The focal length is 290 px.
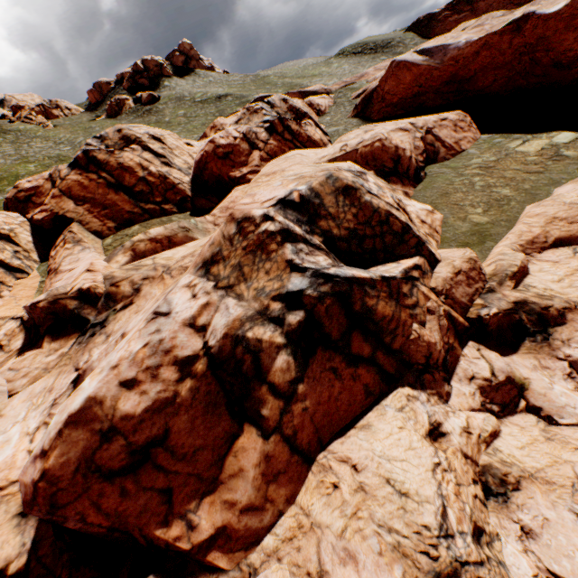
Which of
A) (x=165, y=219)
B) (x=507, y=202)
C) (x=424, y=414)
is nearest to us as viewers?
(x=424, y=414)

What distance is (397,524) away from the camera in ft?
18.7

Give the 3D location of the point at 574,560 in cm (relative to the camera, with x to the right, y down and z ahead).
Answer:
(616, 585, 623)

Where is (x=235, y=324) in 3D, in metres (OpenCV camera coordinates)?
(-1.49, 0.99, 8.04)

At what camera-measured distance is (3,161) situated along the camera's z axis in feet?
142

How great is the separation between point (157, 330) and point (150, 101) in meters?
68.8

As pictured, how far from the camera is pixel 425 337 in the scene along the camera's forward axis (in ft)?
30.5

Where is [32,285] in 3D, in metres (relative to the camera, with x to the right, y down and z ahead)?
(-18.89, -0.23, 21.25)

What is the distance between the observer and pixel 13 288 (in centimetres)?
2088

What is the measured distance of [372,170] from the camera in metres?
20.6

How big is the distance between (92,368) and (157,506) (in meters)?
6.86

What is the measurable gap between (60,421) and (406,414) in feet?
28.9

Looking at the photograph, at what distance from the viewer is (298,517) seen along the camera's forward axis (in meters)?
6.89

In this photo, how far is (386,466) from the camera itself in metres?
6.55

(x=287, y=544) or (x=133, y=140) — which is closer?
(x=287, y=544)

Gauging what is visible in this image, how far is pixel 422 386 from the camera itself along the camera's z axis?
909 cm

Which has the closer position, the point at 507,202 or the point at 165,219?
the point at 507,202

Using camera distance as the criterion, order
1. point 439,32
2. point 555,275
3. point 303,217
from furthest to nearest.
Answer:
point 439,32 → point 555,275 → point 303,217

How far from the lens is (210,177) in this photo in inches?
1040

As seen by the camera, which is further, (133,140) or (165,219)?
(133,140)

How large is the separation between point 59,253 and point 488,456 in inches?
1131

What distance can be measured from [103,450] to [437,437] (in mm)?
8739

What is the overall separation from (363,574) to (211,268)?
28.1 ft
